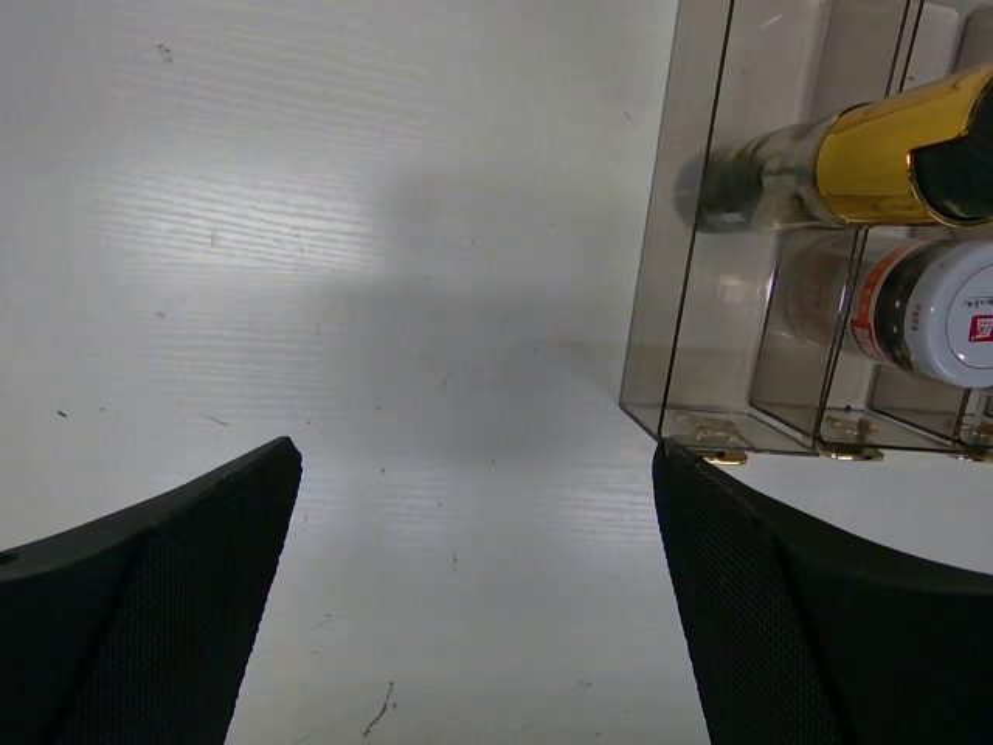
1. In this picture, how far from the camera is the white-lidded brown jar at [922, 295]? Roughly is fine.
25 centimetres.
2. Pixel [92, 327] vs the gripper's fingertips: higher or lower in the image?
Higher.
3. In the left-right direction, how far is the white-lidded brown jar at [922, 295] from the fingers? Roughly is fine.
18 centimetres to the right.
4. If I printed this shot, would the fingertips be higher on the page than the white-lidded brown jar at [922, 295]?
No.
